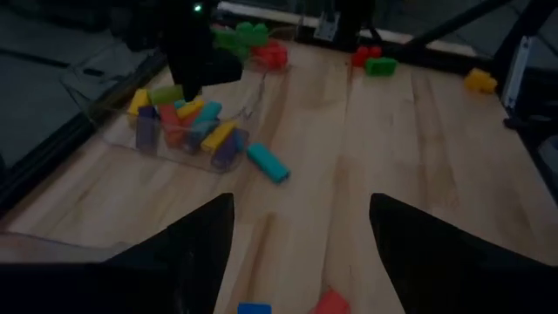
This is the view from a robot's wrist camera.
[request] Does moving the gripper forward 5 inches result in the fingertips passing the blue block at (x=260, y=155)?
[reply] no
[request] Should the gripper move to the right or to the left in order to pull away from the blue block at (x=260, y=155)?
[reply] right
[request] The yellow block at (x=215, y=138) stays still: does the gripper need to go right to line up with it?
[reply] no
